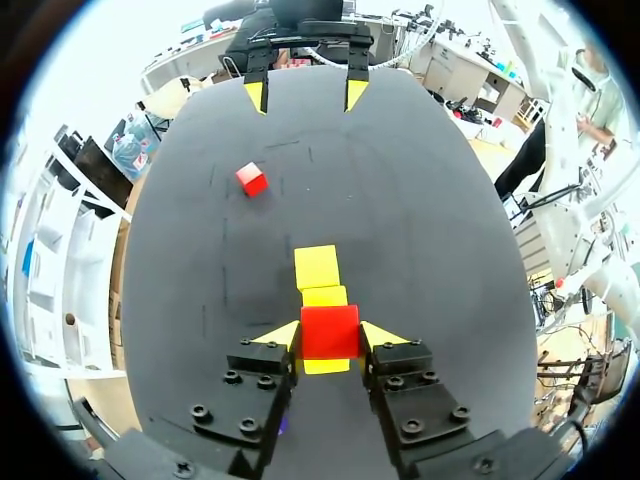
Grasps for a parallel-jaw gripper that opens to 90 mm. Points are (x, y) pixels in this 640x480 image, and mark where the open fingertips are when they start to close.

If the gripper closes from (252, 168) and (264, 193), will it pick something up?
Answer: Yes

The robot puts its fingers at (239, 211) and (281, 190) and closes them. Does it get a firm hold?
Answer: No

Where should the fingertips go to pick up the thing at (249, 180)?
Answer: [[237, 192], [268, 174]]

